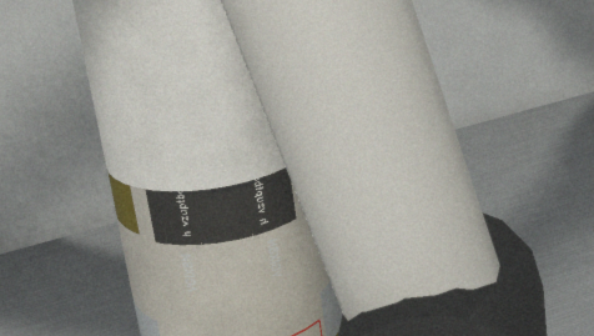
the spot at pixel (384, 204) depth: 28.8 centimeters
the spot at pixel (112, 151) depth: 48.6 centimeters
the spot at pixel (204, 306) depth: 49.3 centimeters
the spot at pixel (587, 120) depth: 88.9 centimeters
